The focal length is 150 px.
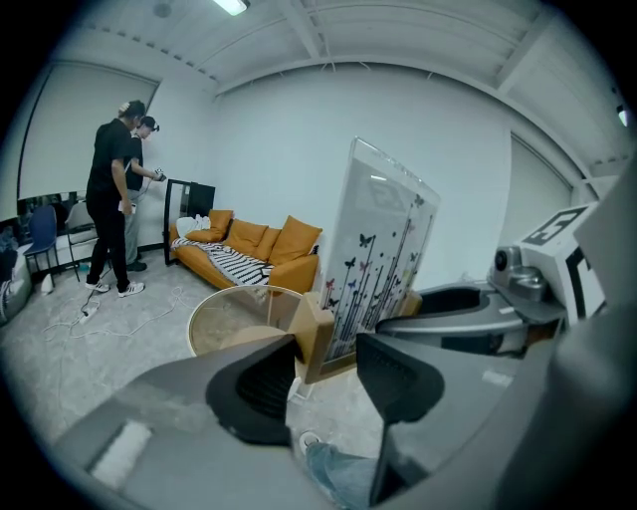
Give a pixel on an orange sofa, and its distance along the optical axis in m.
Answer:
[260,249], 1.329 m

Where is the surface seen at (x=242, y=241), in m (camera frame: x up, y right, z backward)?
(0.148, -0.779, -1.384)

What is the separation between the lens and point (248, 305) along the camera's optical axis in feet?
2.633

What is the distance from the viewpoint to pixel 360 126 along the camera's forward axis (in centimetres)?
106.2

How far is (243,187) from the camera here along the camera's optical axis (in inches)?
61.18

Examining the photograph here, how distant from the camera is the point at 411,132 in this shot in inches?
37.02

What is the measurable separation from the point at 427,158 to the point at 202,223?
7.886ft

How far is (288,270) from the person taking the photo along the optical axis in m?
0.927

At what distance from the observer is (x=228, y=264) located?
1.091 meters

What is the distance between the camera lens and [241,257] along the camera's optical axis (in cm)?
123.6

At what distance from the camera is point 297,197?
136.9 centimetres

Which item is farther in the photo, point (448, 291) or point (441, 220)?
point (441, 220)

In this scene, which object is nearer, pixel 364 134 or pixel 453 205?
pixel 453 205

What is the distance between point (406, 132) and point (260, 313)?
1.788 metres

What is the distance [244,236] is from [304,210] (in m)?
0.650

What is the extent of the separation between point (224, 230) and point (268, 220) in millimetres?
578

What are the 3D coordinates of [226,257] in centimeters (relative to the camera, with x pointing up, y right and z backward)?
(-0.9, -82.5, -118.5)
